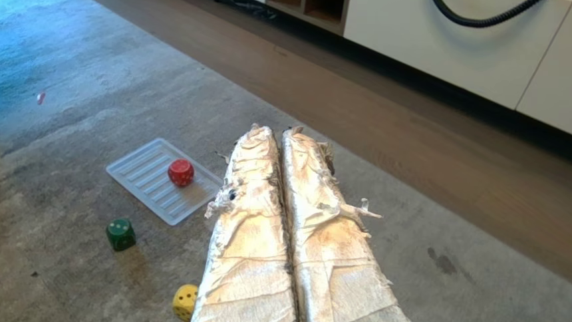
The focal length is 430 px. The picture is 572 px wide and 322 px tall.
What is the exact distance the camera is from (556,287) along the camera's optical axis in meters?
0.946

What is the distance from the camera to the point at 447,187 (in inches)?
44.89

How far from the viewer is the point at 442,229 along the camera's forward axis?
102.3 cm

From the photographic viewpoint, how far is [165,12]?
1.811 meters

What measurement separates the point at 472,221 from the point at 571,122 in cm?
39.3

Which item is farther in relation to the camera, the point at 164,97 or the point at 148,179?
the point at 164,97

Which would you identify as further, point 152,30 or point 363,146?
point 152,30

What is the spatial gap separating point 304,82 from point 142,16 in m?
0.816

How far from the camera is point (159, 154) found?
1114 mm

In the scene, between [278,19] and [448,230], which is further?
[278,19]

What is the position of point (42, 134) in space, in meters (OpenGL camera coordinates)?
(-0.692, 0.077, -1.143)

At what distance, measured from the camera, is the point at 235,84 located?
4.662ft

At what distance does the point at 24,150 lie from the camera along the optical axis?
1.089 m

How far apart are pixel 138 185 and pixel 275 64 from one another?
2.413 feet

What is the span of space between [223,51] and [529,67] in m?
0.976

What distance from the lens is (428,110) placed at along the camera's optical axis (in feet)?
4.609

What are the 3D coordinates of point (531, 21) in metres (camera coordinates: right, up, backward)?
(0.598, 0.342, -1.114)
